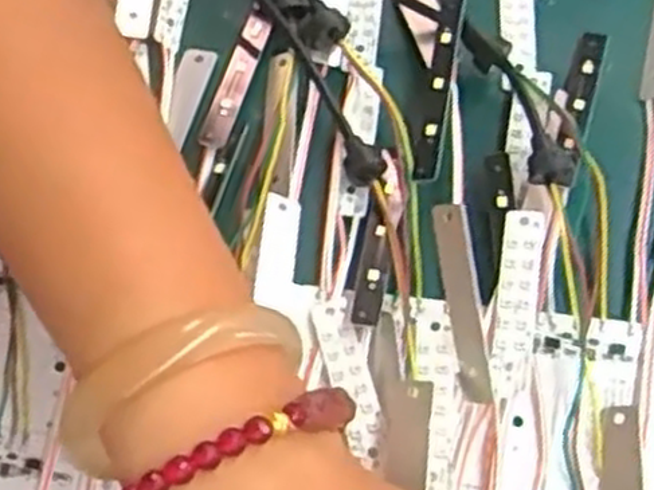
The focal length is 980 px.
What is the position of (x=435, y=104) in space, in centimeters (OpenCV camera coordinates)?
(3.6, -4.7, 32.8)

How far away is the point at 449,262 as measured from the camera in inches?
11.41

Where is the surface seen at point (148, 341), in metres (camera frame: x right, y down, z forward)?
(-0.039, 0.021, 0.215)

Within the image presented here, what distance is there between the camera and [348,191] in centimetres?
32.6

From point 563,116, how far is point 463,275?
0.08m

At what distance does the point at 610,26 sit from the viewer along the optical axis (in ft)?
1.16

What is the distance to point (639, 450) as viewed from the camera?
28.6 centimetres

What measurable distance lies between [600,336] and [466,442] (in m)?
0.05

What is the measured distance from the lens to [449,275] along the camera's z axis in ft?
0.95

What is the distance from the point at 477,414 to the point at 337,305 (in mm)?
54

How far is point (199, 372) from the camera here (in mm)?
212

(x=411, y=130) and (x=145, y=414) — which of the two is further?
(x=411, y=130)

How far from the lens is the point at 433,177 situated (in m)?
0.32

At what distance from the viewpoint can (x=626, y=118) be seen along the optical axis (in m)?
0.34

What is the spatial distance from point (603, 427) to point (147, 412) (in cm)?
14.5

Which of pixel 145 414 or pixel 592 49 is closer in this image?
pixel 145 414

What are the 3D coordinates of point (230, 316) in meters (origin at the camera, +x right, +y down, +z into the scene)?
(-0.022, 0.016, 0.223)

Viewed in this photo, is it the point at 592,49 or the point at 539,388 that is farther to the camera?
the point at 592,49

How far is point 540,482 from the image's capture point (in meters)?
0.29

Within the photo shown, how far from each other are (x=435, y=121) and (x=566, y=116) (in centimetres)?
4.4

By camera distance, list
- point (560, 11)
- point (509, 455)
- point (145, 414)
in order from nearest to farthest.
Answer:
point (145, 414), point (509, 455), point (560, 11)

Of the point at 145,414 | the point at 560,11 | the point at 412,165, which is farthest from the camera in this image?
the point at 560,11

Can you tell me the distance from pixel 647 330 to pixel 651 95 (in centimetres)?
8.6
